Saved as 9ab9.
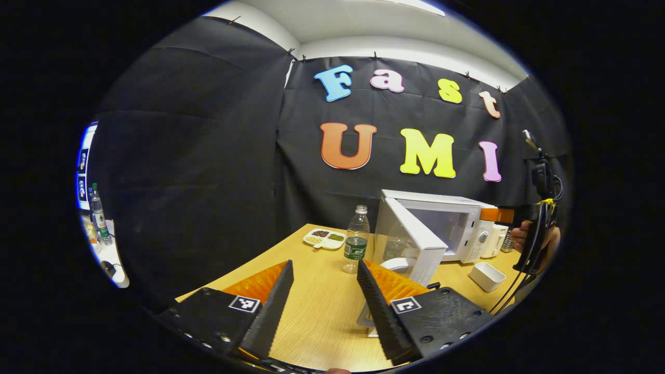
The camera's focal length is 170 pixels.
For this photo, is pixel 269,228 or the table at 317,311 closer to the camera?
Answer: the table at 317,311
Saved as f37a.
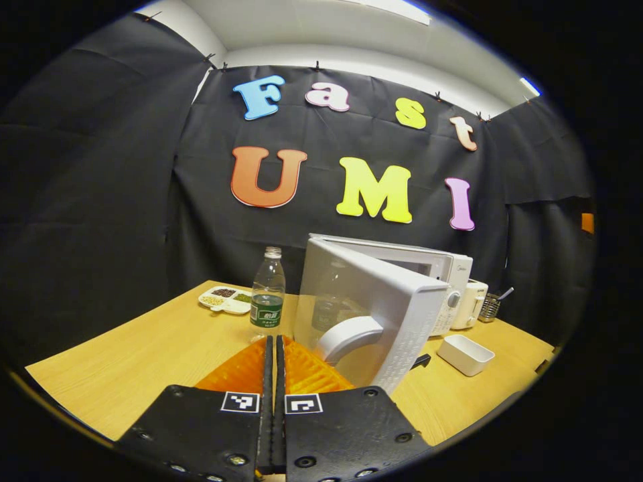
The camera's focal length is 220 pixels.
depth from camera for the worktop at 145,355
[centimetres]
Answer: 20.6 centimetres
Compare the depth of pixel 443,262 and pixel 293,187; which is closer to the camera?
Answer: pixel 443,262
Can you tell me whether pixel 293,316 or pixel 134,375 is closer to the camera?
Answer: pixel 134,375
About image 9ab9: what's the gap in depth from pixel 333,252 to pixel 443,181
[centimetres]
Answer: 24.1 centimetres
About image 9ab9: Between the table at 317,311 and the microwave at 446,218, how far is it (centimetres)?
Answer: 51.4 centimetres
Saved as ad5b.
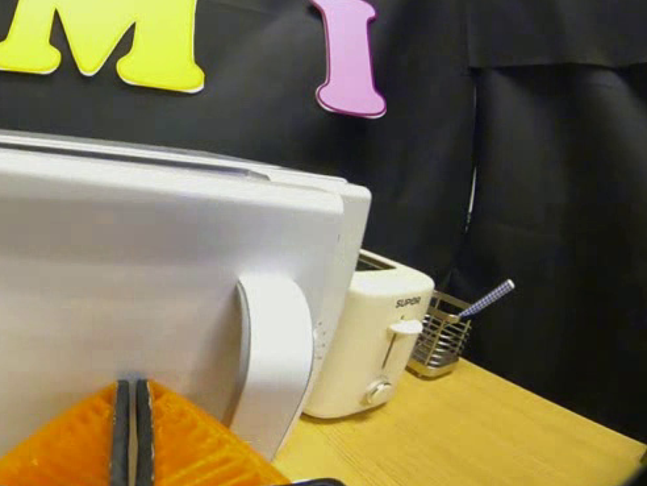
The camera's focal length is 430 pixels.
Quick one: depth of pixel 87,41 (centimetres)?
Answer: 47.8 centimetres
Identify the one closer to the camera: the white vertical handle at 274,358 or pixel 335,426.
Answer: the white vertical handle at 274,358
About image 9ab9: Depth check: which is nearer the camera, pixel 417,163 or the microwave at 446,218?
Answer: the microwave at 446,218
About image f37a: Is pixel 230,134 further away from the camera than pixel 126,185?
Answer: yes
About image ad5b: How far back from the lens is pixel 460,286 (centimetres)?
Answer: 92.1 centimetres
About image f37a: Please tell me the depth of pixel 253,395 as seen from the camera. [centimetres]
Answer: 6.1 centimetres
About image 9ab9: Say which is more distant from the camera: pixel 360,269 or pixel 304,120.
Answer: pixel 304,120
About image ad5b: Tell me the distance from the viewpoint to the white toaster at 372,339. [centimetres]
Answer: 34.9 centimetres
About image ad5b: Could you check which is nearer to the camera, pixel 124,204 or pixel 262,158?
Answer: pixel 124,204
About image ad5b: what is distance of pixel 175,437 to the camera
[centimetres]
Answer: 10.5 centimetres
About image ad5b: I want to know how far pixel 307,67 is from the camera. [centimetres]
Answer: 69.0 centimetres
